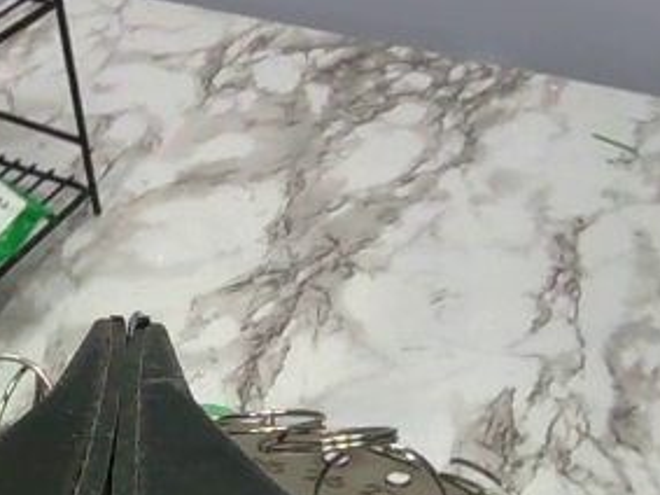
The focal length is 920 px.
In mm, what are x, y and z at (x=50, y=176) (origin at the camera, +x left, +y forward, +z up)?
(171, 541, 44)

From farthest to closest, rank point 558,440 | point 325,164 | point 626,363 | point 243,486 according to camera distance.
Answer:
point 325,164 → point 626,363 → point 558,440 → point 243,486

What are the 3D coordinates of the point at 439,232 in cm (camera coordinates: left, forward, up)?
(-6.0, 53.8, 0.9)

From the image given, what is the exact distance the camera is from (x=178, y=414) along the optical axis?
10.1 centimetres

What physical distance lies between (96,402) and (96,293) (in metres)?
0.398

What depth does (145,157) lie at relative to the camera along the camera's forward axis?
585 millimetres

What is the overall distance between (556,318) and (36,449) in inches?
16.74

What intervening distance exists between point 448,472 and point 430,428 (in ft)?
0.082

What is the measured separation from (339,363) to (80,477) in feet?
1.243

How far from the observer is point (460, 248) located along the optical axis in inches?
20.79

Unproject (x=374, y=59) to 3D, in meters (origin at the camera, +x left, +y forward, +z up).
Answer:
(-0.031, 0.690, 0.139)

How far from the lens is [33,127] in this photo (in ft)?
1.704

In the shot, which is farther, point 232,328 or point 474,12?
point 474,12

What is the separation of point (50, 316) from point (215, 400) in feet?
0.351

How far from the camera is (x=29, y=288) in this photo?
1.599ft

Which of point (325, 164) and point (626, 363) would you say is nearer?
point (626, 363)

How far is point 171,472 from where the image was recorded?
8.4cm

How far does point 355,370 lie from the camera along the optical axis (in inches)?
17.92

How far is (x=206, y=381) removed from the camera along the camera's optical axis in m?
0.444

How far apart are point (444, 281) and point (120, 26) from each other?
37.4 centimetres

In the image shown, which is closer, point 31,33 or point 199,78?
point 199,78

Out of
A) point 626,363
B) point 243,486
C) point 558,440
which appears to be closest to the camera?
point 243,486

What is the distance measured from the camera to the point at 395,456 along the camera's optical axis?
41.3 cm
